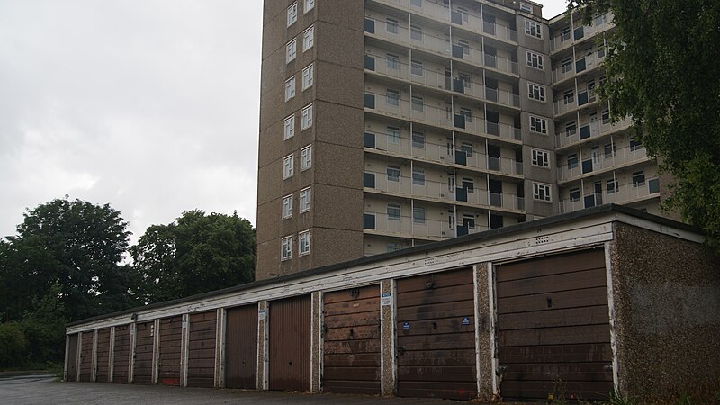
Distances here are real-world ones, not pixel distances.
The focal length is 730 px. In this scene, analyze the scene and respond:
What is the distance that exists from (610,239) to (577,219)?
78cm

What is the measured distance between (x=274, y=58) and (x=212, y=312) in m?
26.6

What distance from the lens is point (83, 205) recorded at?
73312 mm

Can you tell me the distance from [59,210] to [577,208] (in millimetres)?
49578

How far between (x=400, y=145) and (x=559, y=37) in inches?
691

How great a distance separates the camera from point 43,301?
63.1 metres

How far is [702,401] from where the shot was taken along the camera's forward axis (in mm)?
12984

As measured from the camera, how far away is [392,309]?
18156 millimetres

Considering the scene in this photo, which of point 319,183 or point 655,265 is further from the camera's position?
point 319,183

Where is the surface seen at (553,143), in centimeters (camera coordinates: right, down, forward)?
(1432, -435, 5425)

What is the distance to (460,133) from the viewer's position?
5009 cm

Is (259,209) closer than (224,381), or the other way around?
(224,381)

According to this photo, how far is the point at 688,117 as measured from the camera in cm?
1852

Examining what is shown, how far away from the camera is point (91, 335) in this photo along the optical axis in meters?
37.8

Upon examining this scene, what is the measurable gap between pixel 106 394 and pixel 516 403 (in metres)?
14.5

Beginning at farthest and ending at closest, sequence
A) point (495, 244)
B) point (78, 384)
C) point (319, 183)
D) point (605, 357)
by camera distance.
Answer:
point (319, 183), point (78, 384), point (495, 244), point (605, 357)

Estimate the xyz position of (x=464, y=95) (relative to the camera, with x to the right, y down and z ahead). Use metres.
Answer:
(7.18, -7.31, 50.34)

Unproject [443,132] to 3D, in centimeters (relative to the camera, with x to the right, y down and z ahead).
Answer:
(564, -472, 4975)

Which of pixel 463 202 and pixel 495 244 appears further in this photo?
pixel 463 202

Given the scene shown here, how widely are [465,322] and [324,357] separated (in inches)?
222

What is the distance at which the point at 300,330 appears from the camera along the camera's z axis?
21.6 m

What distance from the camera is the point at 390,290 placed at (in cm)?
1834

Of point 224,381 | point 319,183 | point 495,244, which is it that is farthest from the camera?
point 319,183
